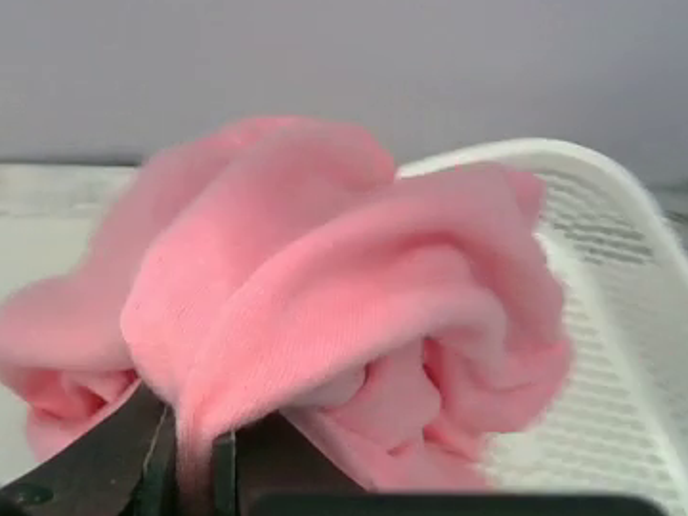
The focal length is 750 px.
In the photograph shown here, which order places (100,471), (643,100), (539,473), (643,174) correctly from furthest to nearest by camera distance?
(643,174), (643,100), (539,473), (100,471)

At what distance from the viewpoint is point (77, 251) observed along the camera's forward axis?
1.926 feet

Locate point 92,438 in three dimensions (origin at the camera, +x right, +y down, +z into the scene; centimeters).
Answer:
(-3.2, 2.3, 9.2)

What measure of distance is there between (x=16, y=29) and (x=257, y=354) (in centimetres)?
45.5

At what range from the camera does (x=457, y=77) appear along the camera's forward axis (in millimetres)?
538

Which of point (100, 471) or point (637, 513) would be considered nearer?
point (637, 513)

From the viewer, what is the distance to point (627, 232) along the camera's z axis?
56.6 centimetres

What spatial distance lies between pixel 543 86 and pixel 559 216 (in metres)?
0.099

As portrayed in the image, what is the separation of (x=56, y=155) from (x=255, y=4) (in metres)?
0.251

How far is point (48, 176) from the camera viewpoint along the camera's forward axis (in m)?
0.622

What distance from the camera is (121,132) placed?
1.943 ft

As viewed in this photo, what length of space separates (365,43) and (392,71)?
0.035 metres

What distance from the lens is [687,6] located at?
1.585 ft

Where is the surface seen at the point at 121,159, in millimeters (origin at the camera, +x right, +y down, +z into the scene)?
(-192, -85, 626)

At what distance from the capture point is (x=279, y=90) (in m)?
0.548

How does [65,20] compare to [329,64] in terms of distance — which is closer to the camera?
[65,20]

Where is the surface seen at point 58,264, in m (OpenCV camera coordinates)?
(-0.231, 0.005, 0.580)

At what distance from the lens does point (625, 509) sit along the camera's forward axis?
0.120 ft

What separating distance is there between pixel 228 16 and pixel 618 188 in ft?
0.967

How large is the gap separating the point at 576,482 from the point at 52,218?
44.3cm

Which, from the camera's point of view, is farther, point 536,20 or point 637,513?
point 536,20

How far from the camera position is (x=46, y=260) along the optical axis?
58.1 cm

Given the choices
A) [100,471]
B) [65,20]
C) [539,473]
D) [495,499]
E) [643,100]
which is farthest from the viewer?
[643,100]
